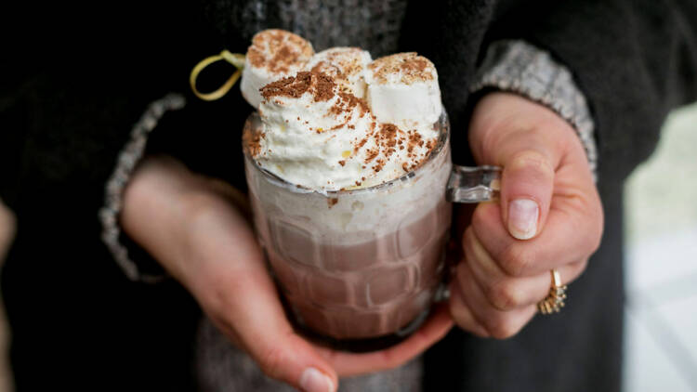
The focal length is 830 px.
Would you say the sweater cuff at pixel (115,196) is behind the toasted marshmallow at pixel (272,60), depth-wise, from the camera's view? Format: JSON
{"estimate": true}
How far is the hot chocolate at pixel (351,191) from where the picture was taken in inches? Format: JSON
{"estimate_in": 11.9}
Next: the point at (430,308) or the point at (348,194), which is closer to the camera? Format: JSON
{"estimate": "point at (348,194)"}
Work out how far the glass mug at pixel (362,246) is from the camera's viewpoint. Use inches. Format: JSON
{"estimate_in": 12.8}
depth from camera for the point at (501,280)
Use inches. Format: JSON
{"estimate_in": 12.7}
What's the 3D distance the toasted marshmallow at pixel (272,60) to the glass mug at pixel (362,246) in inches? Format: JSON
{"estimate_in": 3.1}
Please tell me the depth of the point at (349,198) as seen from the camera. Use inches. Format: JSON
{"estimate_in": 12.0}
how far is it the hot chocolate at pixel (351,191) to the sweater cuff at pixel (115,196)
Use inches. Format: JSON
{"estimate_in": 5.1}
